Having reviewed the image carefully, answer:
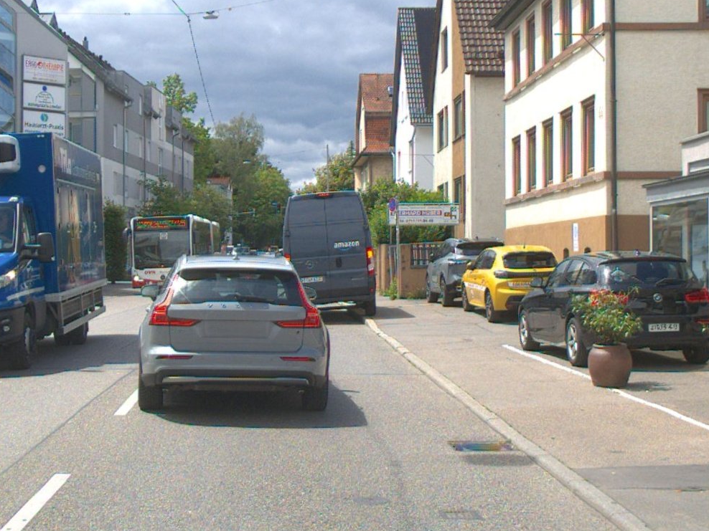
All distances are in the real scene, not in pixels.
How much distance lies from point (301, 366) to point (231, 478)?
2.57 m

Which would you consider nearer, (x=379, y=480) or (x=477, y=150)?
(x=379, y=480)

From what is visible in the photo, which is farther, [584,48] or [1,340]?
[584,48]

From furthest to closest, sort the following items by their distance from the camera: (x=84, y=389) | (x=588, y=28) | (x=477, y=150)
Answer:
1. (x=477, y=150)
2. (x=588, y=28)
3. (x=84, y=389)

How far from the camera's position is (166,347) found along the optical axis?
33.8 ft

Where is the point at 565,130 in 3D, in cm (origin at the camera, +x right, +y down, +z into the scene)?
(493, -303, 2744)

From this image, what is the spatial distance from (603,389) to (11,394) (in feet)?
21.1

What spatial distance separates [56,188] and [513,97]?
18.8m

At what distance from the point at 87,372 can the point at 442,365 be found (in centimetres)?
479

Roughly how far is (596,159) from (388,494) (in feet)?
58.8

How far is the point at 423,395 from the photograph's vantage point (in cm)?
1304

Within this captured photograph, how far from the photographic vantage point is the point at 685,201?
17496mm

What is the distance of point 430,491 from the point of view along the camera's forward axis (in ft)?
25.0

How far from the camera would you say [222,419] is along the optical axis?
10.7 meters

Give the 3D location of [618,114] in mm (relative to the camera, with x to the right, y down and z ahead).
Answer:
(5313, -2909, 23738)

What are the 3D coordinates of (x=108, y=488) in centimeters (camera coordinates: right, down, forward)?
(-160, 138, 746)

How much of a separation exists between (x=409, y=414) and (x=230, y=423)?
180 cm

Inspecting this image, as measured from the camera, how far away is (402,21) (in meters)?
59.6

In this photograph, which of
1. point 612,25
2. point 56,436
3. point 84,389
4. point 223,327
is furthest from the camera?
point 612,25

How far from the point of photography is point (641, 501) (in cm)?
720

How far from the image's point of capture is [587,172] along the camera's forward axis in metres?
25.6

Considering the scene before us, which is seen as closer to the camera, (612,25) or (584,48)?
(612,25)

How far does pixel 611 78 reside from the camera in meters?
23.8
